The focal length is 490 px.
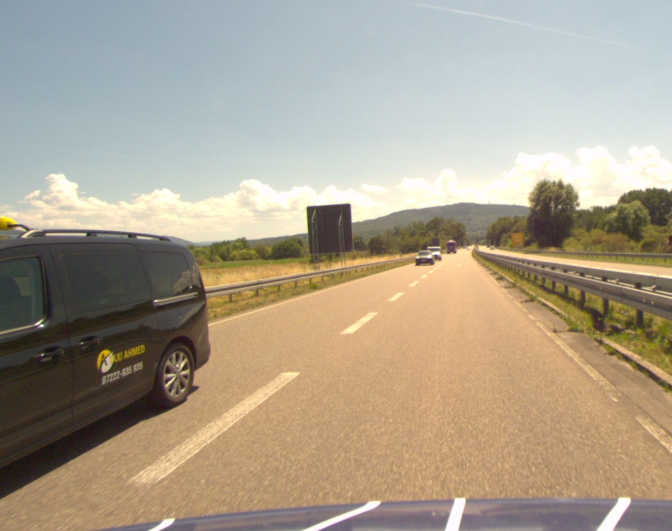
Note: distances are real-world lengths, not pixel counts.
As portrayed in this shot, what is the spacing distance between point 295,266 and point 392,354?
2146cm

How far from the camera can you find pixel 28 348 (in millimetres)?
4018

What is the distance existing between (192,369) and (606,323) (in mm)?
7015

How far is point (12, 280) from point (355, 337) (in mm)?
6447

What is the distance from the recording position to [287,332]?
1108cm

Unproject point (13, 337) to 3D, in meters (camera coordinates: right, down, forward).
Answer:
(-2.27, 0.53, 4.37)

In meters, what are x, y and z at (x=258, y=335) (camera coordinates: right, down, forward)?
(-1.43, 1.46, 10.98)

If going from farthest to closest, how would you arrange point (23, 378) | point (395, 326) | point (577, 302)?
point (577, 302) → point (395, 326) → point (23, 378)

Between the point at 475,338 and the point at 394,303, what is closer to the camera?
the point at 475,338

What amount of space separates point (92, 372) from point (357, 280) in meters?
23.8

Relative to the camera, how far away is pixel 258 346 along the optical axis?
31.9 feet

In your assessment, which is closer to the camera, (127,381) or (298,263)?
(127,381)

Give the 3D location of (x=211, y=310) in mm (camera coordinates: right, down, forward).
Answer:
(-3296, 1276, 15472)

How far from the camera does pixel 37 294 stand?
437 centimetres

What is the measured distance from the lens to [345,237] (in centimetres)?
3639

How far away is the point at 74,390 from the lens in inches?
172

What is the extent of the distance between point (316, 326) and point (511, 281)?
37.7ft

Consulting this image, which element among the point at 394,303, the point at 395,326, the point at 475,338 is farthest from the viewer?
the point at 394,303

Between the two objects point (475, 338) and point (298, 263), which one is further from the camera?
point (298, 263)

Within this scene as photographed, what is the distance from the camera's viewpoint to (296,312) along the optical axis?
14.8m

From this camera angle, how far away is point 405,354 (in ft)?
25.6

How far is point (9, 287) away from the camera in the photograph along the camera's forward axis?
4116 millimetres

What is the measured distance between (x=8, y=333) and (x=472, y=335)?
6737 mm
